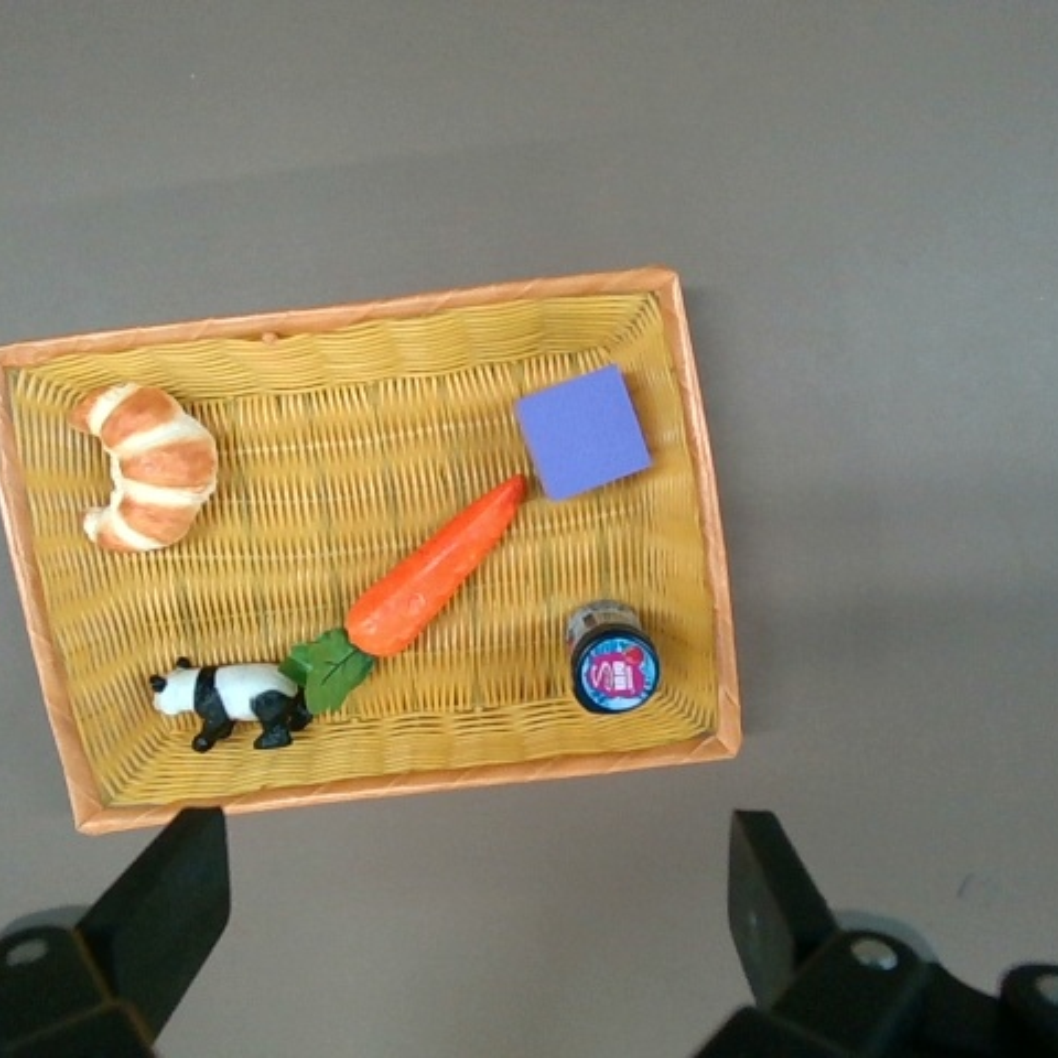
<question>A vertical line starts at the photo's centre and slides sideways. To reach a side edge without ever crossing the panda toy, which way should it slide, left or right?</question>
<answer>right</answer>
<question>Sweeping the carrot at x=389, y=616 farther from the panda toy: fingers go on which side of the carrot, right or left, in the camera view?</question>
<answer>left</answer>
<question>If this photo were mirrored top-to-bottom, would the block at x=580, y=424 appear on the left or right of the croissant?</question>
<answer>right</answer>
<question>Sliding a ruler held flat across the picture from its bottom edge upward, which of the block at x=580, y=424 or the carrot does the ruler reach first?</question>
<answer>the carrot</answer>
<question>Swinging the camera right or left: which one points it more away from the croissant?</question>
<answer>right</answer>
